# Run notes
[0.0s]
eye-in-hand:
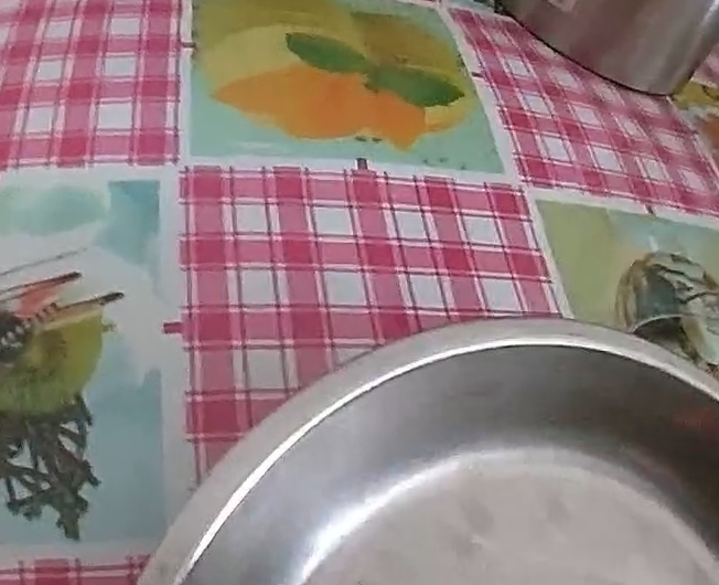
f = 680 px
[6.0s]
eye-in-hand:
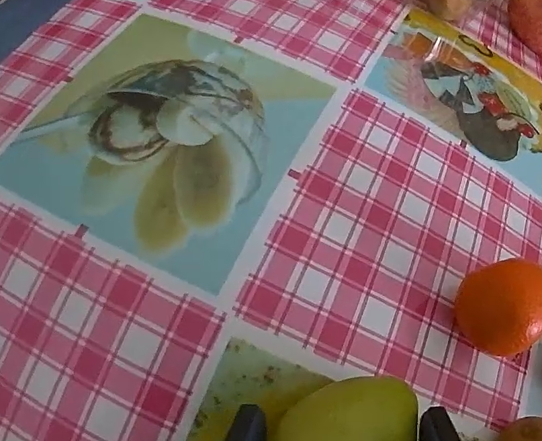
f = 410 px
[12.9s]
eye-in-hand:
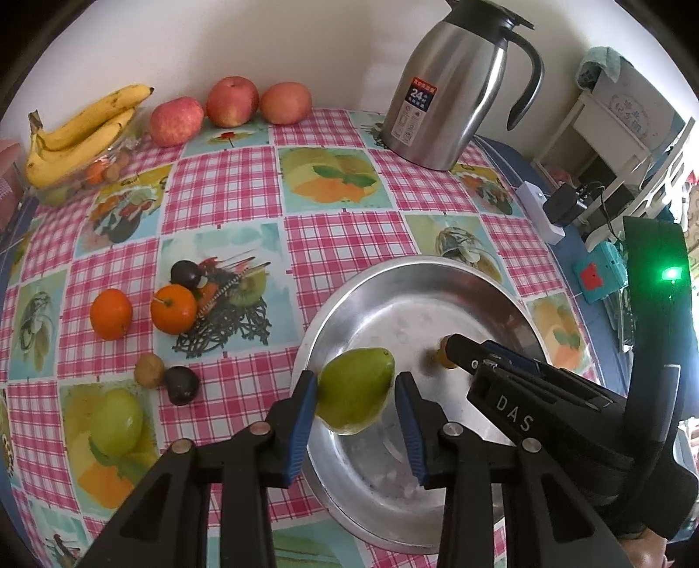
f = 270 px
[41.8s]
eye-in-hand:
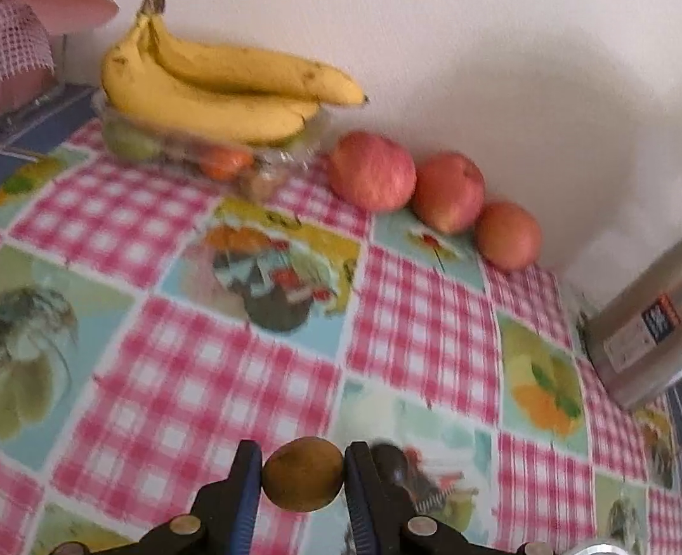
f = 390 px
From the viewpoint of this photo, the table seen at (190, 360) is 19.5 centimetres away.
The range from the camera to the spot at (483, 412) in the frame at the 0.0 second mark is 17.4 centimetres.
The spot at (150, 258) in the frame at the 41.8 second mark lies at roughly 22.6 centimetres from the camera.
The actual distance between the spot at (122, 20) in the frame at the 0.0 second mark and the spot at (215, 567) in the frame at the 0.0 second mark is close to 21.9 centimetres.
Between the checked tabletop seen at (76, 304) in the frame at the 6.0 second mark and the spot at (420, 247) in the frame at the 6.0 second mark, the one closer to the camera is the checked tabletop seen at (76, 304) in the frame at the 6.0 second mark.
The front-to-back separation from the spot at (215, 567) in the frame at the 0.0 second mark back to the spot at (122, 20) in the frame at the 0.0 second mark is 12.3 centimetres.
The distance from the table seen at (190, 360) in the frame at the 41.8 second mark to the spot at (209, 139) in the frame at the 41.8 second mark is 16.3 centimetres.
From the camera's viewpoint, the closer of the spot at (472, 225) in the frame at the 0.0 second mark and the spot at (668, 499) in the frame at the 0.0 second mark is the spot at (668, 499) in the frame at the 0.0 second mark.
